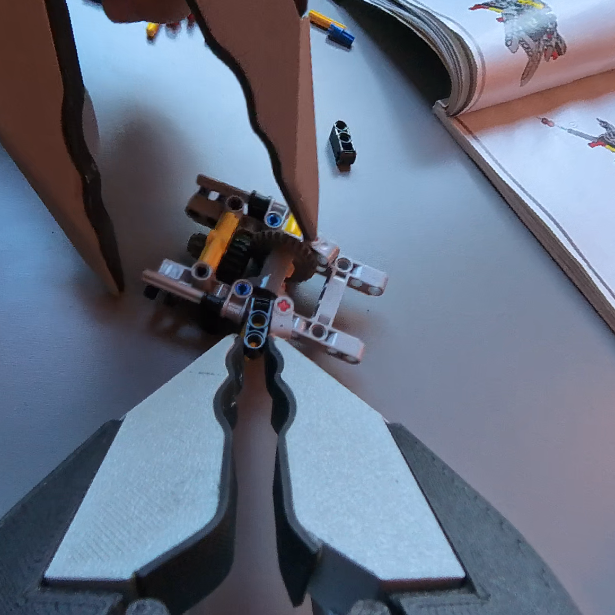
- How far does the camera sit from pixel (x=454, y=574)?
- 0.062m
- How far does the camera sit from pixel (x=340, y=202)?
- 0.224m
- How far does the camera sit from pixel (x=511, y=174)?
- 0.256m
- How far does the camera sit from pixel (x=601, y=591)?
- 0.158m
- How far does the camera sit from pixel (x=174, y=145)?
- 0.216m
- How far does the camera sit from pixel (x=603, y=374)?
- 0.211m
